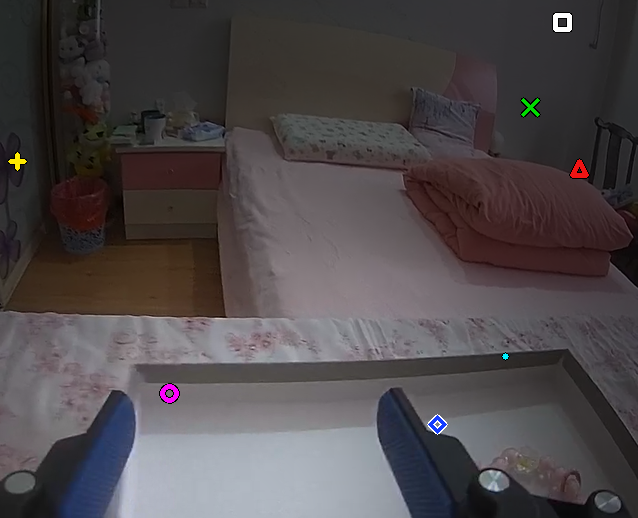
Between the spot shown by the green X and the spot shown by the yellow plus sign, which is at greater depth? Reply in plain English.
My answer is the spot shown by the green X.
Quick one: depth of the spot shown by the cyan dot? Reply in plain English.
The depth is 0.29 metres.
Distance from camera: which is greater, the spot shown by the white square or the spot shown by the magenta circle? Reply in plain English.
The spot shown by the white square, I'd say.
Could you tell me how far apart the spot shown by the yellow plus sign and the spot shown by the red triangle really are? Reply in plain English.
About 3.45 metres apart.
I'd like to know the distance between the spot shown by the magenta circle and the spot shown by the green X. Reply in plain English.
The distance is about 2.81 metres.
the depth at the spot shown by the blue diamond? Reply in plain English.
Roughly 0.26 metres from the viewpoint.
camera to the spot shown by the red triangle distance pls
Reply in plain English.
It's about 2.71 metres away.
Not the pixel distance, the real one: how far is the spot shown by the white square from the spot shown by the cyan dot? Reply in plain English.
Best guess: 2.86 metres.
